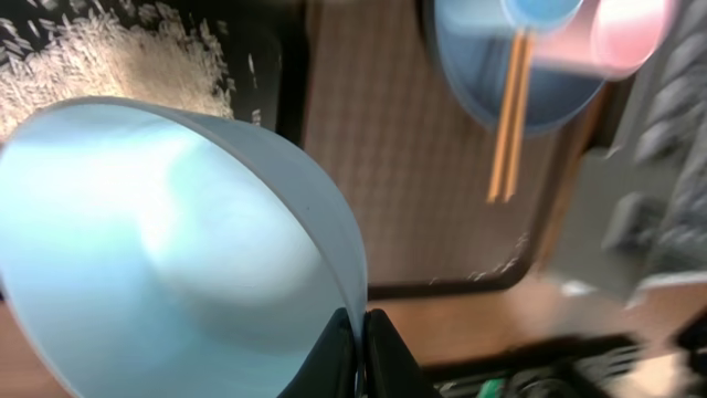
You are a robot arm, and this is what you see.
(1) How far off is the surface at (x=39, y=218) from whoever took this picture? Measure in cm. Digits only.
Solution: 11.2
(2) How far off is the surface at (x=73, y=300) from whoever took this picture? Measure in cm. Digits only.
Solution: 12.2
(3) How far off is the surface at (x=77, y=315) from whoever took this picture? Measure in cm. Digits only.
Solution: 12.2
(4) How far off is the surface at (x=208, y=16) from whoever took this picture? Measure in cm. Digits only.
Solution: 23.1
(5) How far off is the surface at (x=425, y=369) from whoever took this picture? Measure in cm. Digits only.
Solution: 41.9
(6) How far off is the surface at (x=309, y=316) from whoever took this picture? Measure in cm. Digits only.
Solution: 13.6
